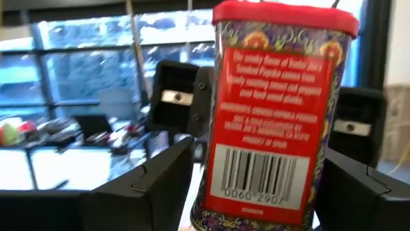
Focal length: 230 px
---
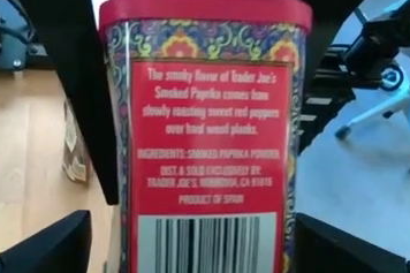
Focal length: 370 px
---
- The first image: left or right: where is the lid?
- right
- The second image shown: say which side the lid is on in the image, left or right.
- left
